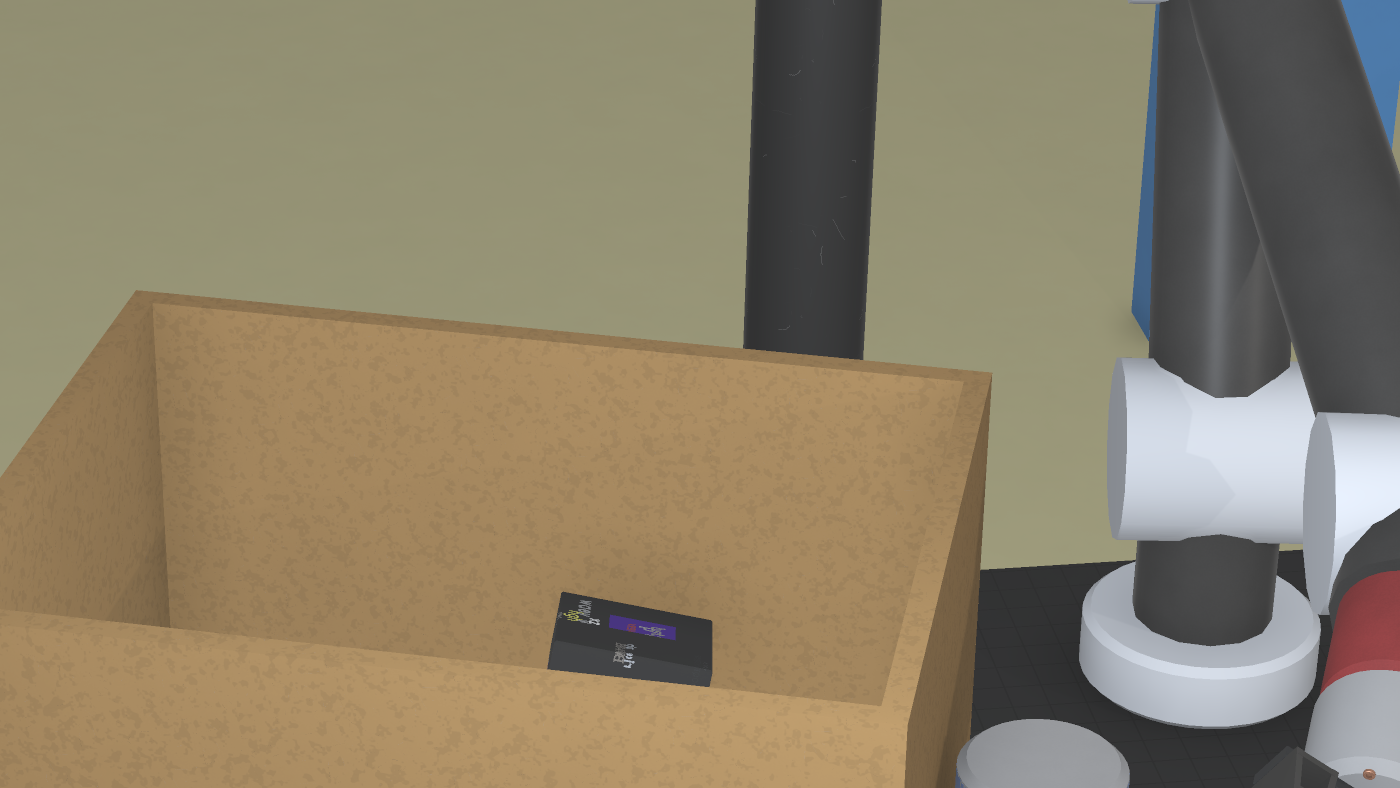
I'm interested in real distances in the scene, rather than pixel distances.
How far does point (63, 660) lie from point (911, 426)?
16.40 inches

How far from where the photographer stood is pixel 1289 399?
1.77 meters

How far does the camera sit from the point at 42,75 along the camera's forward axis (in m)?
4.14

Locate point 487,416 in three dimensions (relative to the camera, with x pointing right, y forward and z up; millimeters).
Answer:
(-98, 1713, -10)

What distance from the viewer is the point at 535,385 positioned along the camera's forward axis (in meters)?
1.70

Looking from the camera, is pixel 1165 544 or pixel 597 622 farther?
pixel 1165 544

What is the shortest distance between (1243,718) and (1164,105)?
11.85 inches

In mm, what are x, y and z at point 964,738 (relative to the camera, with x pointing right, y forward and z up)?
(123, 1722, -160)

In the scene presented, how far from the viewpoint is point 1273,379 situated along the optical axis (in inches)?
70.08

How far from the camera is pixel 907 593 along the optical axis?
67.56 inches

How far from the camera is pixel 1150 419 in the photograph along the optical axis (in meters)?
1.77

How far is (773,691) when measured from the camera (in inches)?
69.02

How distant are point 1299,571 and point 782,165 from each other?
43.1 centimetres

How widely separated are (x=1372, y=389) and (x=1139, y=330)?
2.00m

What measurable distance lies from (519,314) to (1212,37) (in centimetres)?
193.1

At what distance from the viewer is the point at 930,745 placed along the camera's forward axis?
1.53m

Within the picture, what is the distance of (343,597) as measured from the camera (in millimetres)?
1772

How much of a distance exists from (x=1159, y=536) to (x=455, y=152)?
2.25 meters

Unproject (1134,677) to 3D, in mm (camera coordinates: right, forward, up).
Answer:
(212, 1815, -138)
